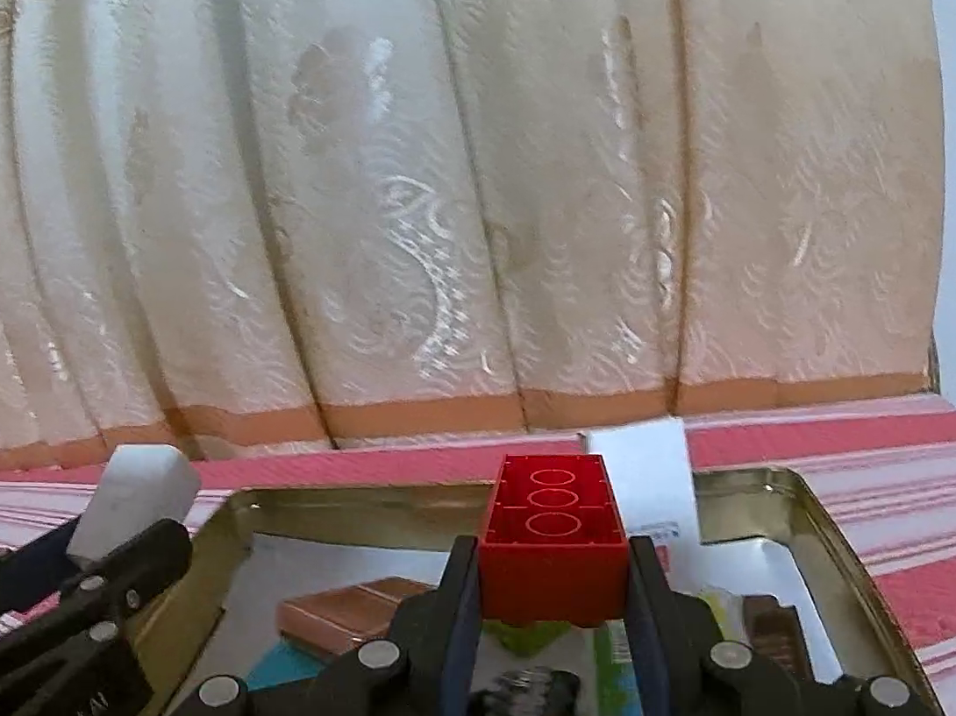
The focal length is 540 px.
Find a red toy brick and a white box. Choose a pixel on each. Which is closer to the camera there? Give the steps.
Red toy brick: pixel (551, 535), depth ≈ 11.7 cm
White box: pixel (643, 483), depth ≈ 21.3 cm
Compare the depths: 11.7 < 21.3
Closer: red toy brick
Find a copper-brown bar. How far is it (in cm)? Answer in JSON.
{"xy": [351, 611], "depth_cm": 17.1}
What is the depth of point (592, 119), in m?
0.30
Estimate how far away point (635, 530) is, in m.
0.21
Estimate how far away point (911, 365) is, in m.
0.40
